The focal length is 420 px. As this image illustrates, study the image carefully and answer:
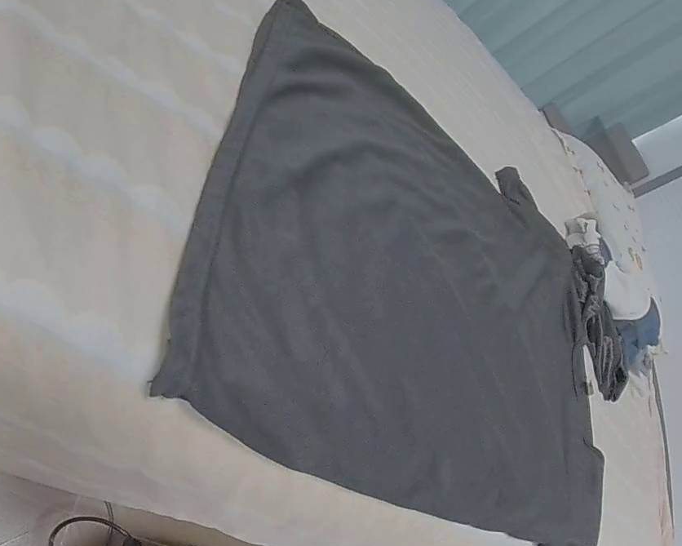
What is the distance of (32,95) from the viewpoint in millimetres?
171

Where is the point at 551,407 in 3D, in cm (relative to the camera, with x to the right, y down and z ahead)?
(25.1, 14.3, 47.5)

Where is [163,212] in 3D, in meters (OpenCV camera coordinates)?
(-0.085, -0.032, 0.199)

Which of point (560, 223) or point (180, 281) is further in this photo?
point (560, 223)

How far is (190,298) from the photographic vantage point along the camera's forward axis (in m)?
0.185

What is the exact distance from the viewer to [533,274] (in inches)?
22.56

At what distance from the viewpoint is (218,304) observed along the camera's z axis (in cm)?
19.4

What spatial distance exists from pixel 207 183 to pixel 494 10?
1.729 meters

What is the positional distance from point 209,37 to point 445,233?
25.8 cm

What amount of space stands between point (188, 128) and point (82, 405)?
0.168 meters

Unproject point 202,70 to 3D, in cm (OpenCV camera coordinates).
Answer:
(-8.6, -14.1, 27.3)

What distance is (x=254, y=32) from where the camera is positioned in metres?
0.345

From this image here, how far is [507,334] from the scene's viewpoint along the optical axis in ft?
1.423

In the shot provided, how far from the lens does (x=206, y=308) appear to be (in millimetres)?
189

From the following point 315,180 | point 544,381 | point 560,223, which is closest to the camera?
point 315,180

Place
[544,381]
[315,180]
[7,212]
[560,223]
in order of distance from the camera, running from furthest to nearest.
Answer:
1. [560,223]
2. [544,381]
3. [315,180]
4. [7,212]

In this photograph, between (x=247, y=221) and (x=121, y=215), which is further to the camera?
(x=247, y=221)

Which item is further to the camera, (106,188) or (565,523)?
(565,523)

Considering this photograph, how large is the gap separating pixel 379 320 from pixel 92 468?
19.5 centimetres

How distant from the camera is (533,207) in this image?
0.666 meters

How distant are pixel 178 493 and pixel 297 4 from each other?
456 mm

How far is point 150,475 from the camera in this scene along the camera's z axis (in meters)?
0.183

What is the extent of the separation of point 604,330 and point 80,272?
0.810m
